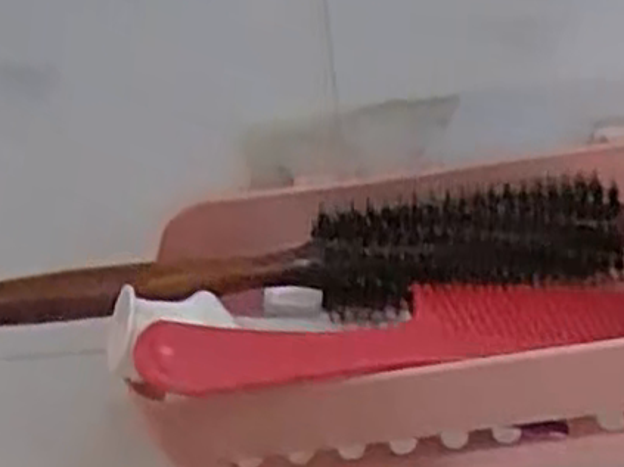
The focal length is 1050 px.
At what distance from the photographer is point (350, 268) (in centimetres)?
38.7

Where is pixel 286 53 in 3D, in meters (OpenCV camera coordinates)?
(-0.011, -0.078, 0.452)

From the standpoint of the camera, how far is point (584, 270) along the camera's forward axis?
0.398 metres

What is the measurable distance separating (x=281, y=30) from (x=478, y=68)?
0.109 meters

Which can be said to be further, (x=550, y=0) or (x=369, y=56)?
(x=369, y=56)

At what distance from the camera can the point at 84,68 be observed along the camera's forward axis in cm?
45.9

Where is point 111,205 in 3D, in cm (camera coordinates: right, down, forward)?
(-9.0, -1.3, 47.7)

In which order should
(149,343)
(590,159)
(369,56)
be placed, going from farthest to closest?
(369,56) > (590,159) > (149,343)

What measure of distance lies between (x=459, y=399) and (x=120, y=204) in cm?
19.5

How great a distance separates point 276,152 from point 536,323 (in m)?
0.125

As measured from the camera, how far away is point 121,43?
18.08 inches

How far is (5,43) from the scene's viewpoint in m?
0.447

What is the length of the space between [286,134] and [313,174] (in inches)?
0.78

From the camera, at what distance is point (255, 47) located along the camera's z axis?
454mm

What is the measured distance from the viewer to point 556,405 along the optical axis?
1.157 ft

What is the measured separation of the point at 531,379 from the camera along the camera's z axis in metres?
0.345

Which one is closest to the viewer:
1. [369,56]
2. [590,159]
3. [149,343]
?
[149,343]

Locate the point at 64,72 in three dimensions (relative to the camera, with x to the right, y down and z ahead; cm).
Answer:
(-10.7, -7.0, 45.7)

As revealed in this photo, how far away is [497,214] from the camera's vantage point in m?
0.382

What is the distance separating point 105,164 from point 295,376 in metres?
0.171

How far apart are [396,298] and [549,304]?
6.1cm

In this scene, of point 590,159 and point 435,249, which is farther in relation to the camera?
point 590,159

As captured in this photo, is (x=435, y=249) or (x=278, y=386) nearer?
(x=278, y=386)
